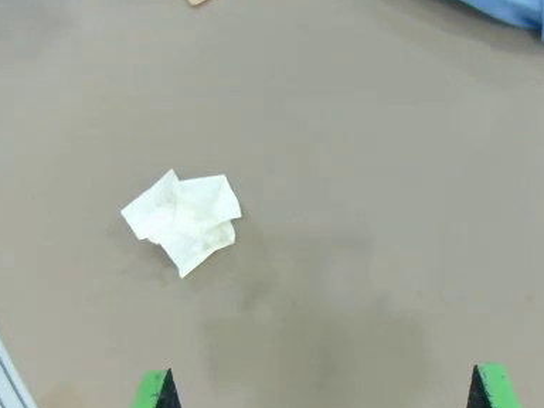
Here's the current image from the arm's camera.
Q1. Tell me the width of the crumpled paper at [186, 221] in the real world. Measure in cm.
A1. Best guess: 7.1 cm.

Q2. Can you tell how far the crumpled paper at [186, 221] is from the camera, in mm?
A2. Approximately 369 mm.

